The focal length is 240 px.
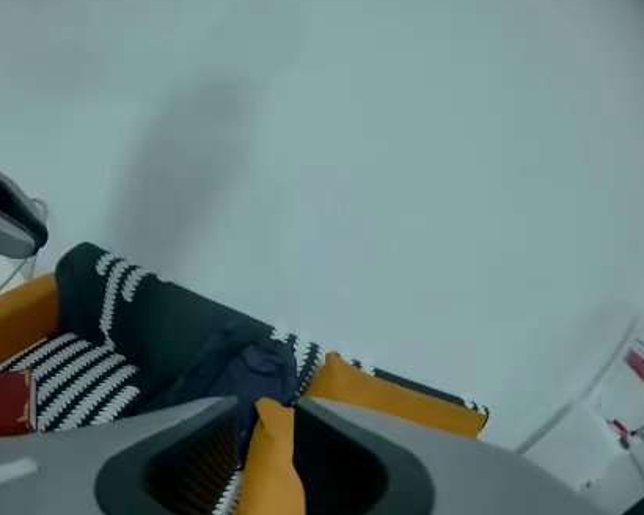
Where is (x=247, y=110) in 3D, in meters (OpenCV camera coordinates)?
(-0.171, -0.373, 0.534)

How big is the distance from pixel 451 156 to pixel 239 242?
1.938 feet

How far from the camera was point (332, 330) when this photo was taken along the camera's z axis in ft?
2.28

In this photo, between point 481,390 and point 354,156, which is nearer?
point 354,156

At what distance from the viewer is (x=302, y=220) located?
61.2cm

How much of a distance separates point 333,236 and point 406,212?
19.0 cm

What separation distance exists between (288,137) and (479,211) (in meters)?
0.52

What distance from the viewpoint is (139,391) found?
0.63m

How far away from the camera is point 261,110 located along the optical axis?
1.759ft

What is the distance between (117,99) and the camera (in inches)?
19.31

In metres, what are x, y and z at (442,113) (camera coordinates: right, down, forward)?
(0.298, -0.348, 0.529)

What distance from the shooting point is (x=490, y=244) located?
60.9 cm

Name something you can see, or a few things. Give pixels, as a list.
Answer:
- dark backpack (244, 361)

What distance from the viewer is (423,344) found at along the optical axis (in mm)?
697

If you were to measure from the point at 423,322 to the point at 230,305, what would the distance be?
1.932 ft

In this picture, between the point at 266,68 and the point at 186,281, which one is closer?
the point at 266,68

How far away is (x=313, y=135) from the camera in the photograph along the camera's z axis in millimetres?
554
